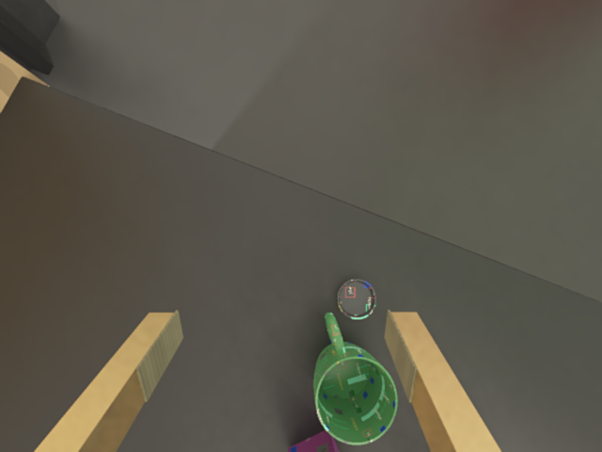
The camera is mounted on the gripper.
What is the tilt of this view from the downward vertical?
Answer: 7°.
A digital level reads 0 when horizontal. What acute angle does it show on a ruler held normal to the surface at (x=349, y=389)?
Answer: 90°.
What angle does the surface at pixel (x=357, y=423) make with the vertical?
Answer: 4°.
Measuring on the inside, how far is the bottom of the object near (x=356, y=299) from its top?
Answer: 0.6cm.
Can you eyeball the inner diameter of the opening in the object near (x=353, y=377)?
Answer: 7.8cm.
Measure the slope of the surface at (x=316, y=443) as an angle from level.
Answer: 90°.
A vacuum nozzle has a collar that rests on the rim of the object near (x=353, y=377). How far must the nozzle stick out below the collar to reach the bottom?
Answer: 7.2cm.
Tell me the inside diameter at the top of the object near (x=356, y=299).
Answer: 4.7cm.
